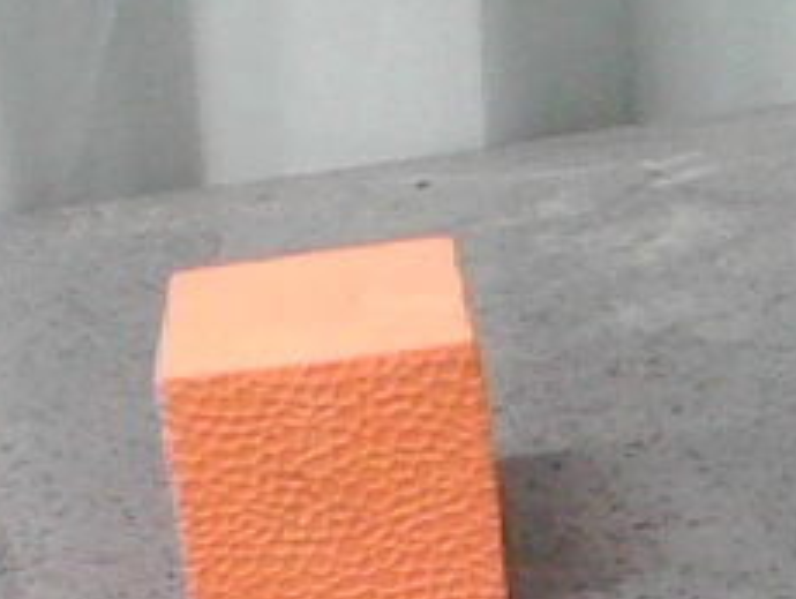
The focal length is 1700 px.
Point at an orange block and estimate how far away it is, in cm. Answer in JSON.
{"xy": [323, 389], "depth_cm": 30.3}
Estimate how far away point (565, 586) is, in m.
0.34
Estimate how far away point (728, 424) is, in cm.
39.0
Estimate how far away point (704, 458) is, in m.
0.38
